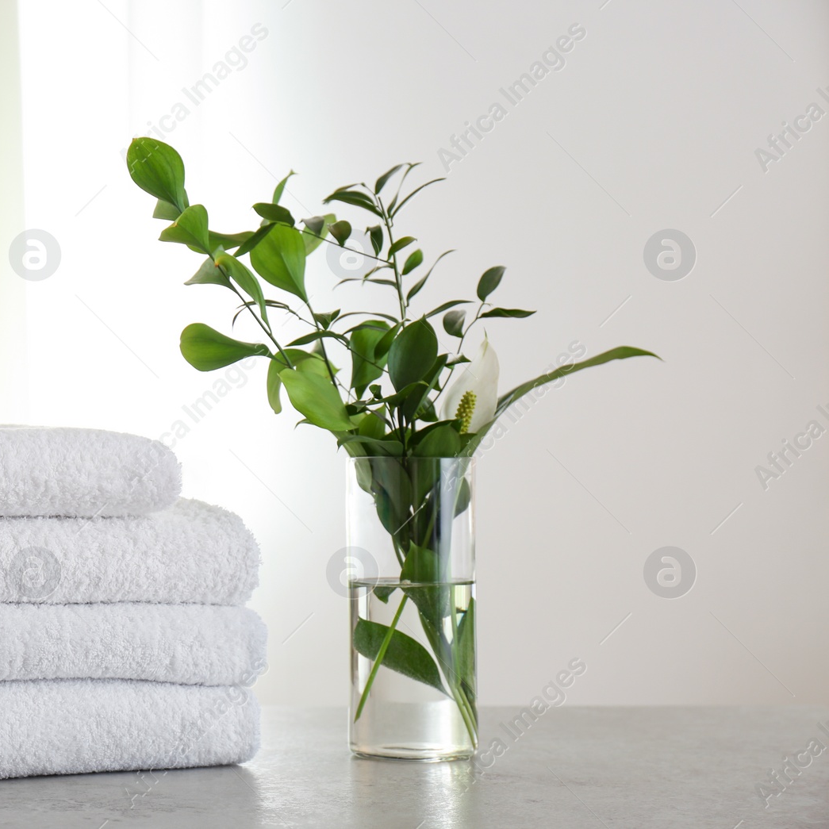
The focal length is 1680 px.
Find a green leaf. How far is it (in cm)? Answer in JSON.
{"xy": [562, 372], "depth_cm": 102.2}
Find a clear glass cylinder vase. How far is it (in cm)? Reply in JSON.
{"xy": [412, 607], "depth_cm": 105.1}
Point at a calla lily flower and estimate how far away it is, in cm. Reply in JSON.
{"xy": [477, 385], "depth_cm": 105.9}
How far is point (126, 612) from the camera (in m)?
1.027
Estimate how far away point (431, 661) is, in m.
1.046
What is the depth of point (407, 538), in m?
1.058
